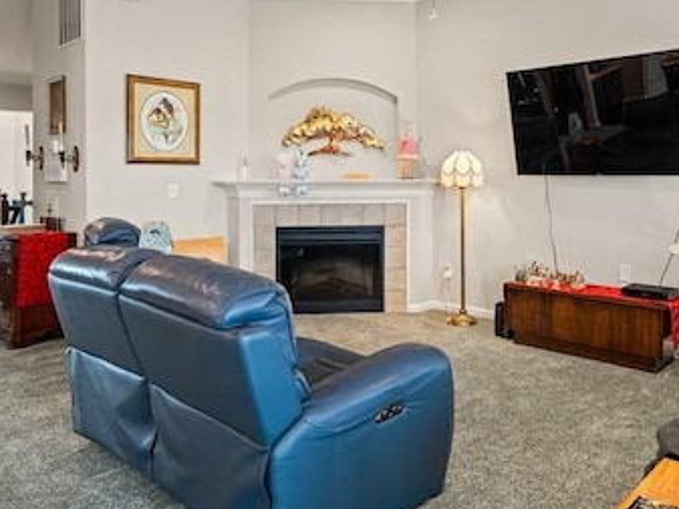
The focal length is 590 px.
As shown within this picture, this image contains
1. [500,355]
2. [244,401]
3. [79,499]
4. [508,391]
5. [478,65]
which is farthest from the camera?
[478,65]

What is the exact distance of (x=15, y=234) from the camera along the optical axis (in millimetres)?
4965

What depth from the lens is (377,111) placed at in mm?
5638

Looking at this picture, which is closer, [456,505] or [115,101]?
[456,505]

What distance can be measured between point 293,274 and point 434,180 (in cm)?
157

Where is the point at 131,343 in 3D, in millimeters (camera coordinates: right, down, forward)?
(-716, 303, 2343)

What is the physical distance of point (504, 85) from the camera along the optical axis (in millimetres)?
4753

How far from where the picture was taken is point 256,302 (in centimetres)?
181

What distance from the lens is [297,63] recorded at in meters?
5.55

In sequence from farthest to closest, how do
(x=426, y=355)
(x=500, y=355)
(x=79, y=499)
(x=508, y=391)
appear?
1. (x=500, y=355)
2. (x=508, y=391)
3. (x=79, y=499)
4. (x=426, y=355)

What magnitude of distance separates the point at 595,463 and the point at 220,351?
1.73 meters

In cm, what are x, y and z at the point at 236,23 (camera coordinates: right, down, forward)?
(-91, -214, 549)

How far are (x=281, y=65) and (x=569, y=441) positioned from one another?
4.20 metres

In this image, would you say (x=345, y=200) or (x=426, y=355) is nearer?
(x=426, y=355)

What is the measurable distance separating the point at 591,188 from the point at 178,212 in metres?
3.46

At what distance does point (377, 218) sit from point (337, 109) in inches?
44.7

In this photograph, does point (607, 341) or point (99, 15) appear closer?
point (607, 341)

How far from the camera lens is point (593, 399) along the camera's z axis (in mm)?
3214

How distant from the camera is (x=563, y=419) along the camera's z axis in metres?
2.99

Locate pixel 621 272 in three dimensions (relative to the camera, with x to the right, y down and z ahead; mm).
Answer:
(2099, 140, 4145)

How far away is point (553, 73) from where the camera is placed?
4.15m

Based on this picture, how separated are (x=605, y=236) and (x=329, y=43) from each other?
3078mm

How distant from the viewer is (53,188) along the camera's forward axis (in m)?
5.42
